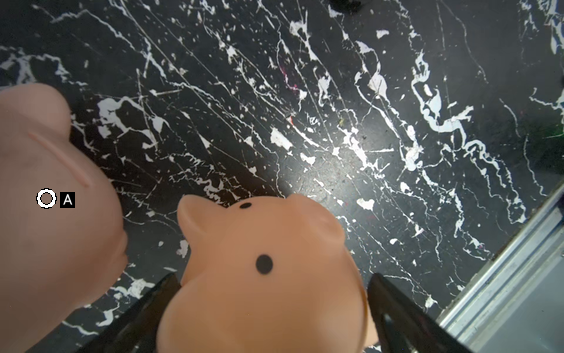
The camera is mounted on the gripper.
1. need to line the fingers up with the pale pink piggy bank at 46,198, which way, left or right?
To reach the pale pink piggy bank at 46,198, the hand has to go left.
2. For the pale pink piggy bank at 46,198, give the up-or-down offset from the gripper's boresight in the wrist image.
In the end effector frame, the vertical misalignment between the approach axis and the pale pink piggy bank at 46,198 is 4.3 centimetres up.
